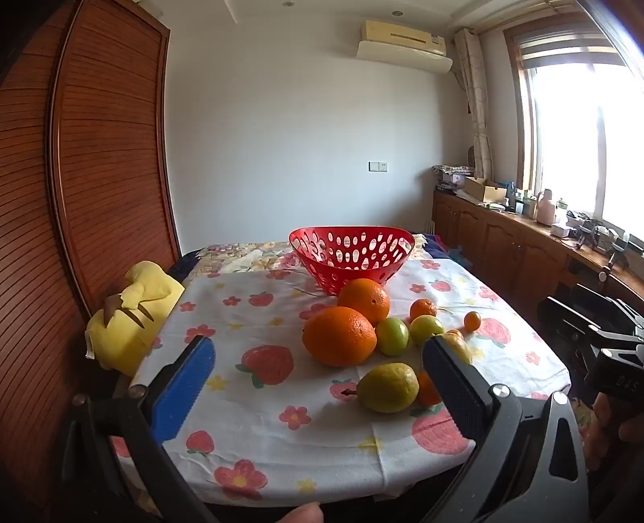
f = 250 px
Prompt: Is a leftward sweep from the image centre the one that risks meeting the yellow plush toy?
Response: Yes.

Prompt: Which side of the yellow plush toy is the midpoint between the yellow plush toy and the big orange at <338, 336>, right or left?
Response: Right.

